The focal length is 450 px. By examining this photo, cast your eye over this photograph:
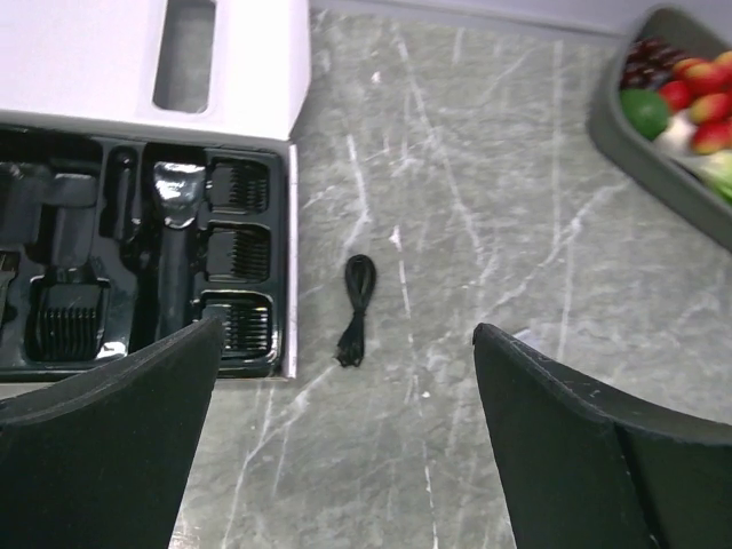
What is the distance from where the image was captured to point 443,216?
493 mm

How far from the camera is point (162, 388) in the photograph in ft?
0.35

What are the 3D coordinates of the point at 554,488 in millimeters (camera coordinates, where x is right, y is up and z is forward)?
(37, -42, 87)

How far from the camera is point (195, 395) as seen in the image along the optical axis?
0.13 metres

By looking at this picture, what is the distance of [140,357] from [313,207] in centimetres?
36.1

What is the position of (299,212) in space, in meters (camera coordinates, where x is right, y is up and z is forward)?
(-0.066, 0.066, 0.451)

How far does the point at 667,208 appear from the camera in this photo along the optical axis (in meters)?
0.58

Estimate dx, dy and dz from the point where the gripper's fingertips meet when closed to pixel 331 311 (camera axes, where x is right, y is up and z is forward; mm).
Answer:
(-26, -15, 284)

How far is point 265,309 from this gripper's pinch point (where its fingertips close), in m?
0.23

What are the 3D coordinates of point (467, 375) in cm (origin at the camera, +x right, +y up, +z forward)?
(10.4, -9.9, 45.2)

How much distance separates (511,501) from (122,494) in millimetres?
90

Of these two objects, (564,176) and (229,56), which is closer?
(229,56)

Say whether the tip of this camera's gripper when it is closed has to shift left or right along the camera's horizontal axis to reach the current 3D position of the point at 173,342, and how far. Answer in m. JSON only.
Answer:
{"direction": "left", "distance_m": 0.044}

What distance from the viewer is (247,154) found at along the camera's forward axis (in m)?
0.39

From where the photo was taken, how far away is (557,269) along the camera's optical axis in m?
0.52

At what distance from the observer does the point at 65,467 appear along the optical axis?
0.238ft

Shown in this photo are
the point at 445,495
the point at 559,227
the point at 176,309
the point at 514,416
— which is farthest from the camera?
the point at 559,227

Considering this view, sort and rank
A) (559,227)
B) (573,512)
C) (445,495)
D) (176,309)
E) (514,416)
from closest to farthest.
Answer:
(573,512) → (514,416) → (176,309) → (445,495) → (559,227)

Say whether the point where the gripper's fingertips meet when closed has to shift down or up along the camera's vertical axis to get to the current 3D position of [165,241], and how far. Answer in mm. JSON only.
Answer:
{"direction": "up", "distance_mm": 47}

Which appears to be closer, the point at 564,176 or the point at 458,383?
the point at 458,383

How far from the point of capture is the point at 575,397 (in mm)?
85

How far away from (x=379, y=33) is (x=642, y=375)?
50.6 cm

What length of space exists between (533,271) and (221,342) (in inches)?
16.81

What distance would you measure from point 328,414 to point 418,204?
239 millimetres

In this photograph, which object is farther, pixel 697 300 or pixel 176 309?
pixel 697 300

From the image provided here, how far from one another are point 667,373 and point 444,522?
321 mm

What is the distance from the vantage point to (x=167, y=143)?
379mm
